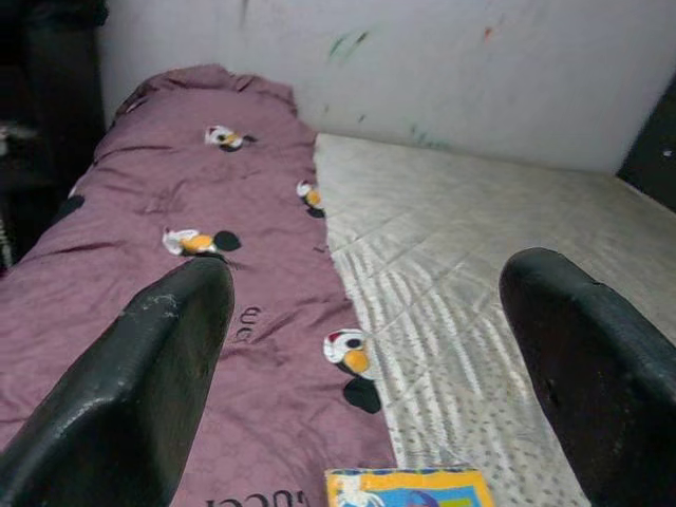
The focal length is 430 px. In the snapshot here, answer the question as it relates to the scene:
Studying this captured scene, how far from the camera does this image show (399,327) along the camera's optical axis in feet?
2.251

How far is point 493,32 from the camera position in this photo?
4.368 feet

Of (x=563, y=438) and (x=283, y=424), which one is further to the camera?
(x=283, y=424)

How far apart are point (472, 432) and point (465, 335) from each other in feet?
0.598

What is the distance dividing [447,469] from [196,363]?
47.2 centimetres

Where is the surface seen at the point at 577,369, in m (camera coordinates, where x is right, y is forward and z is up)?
(0.040, 0.073, -0.020)

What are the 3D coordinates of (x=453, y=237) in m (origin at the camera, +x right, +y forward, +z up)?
(0.260, 0.980, 0.034)

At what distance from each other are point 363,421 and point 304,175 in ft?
2.138

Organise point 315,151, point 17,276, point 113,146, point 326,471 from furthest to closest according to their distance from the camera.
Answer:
point 315,151, point 113,146, point 17,276, point 326,471

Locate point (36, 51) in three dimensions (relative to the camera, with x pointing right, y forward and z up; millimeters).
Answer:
(-634, 906, 421)

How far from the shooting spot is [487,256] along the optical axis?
93.3 cm

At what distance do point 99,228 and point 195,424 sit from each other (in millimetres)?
745

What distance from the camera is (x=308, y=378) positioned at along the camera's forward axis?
0.535 meters

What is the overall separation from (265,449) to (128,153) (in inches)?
30.57

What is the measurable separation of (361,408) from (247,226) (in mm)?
420

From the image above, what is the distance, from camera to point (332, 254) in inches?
32.60

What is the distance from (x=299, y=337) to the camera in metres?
0.594

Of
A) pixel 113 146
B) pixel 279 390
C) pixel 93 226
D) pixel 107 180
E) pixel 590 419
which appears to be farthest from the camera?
pixel 113 146

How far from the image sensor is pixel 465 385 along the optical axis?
61.0 centimetres

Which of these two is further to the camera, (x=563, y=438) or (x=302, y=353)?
(x=302, y=353)

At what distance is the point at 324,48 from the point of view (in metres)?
1.291

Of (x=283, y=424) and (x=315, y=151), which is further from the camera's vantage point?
(x=315, y=151)

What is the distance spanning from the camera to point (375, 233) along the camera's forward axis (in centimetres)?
91.9
